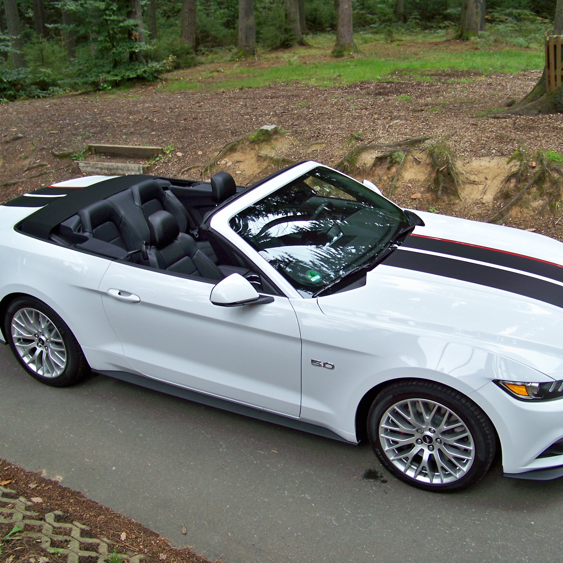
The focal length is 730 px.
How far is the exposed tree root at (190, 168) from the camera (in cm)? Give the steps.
Endpoints: (177, 175), (204, 165)
Actual span ≈ 33.5 cm
Apparent span = √((204 - 177)² + (175 - 165)²) = 29 px
Depth = focal length × actual span / apparent span = 730 × 33.5 / 29 = 843.3 cm
